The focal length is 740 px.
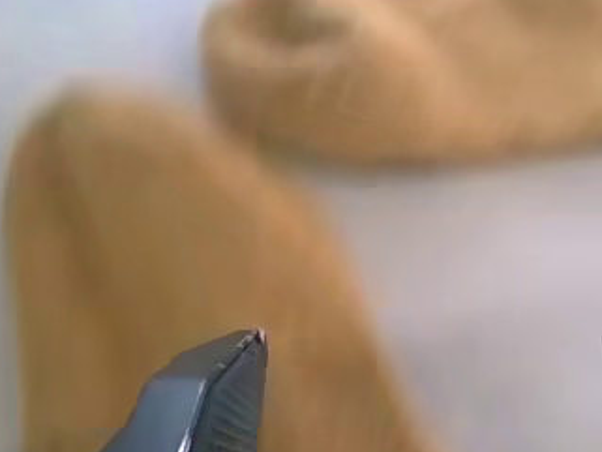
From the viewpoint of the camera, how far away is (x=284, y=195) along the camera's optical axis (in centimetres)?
16.4

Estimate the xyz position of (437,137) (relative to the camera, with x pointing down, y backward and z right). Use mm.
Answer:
(-23, -191, 36)

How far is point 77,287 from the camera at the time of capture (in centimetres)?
14.2

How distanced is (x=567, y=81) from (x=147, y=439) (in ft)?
0.623

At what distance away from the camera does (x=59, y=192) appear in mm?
153

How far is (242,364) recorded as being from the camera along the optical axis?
8.8cm

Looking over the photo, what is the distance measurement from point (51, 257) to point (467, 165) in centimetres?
11.2

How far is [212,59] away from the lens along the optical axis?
0.626 ft

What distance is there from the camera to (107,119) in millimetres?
161

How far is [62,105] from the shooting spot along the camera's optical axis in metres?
0.165

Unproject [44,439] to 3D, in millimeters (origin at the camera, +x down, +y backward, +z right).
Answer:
(36, -125, -43)

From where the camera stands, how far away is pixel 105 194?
0.495 ft

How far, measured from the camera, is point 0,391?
13.6 cm

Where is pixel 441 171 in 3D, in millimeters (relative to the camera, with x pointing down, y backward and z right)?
(-15, -199, 38)

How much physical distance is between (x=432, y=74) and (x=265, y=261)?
8.4cm

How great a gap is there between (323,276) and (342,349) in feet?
0.054
